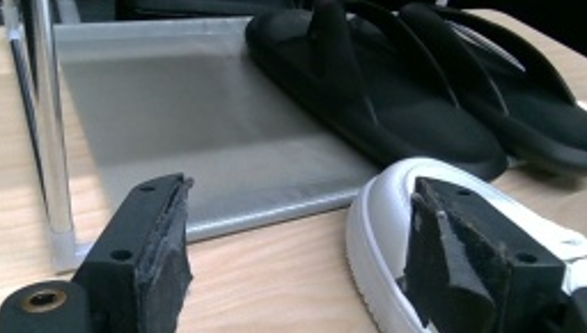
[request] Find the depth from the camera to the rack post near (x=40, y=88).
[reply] That's 17.6 centimetres.
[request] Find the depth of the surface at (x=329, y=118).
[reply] That's 35.8 centimetres.
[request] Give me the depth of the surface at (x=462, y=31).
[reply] It's 51.9 centimetres away.
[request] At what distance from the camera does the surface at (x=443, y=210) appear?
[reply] The surface at (x=443, y=210) sits about 9.3 centimetres away.
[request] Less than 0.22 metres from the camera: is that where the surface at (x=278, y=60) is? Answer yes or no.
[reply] no
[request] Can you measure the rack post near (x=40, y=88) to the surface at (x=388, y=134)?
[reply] Close to 21.7 centimetres.
